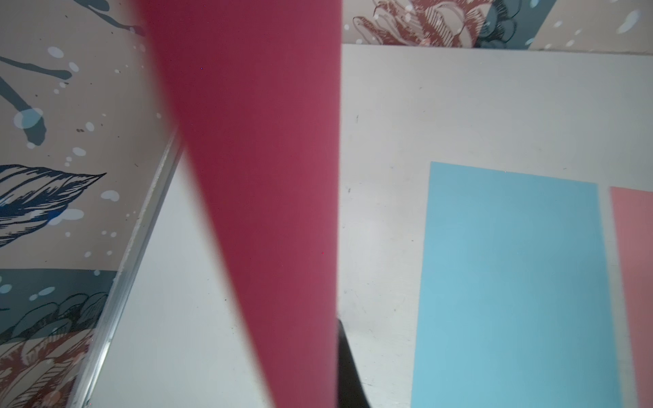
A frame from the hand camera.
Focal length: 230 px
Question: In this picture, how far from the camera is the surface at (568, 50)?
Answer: The surface at (568, 50) sits about 37.4 centimetres away.

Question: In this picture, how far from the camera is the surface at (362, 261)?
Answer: The surface at (362, 261) sits about 31.2 centimetres away.

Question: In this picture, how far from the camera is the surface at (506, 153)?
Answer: The surface at (506, 153) sits about 32.7 centimetres away.

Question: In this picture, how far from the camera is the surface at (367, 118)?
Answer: The surface at (367, 118) sits about 37.5 centimetres away.

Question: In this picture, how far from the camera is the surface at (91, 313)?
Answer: The surface at (91, 313) sits about 38.5 centimetres away.

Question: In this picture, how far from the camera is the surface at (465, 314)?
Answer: The surface at (465, 314) sits about 27.8 centimetres away.

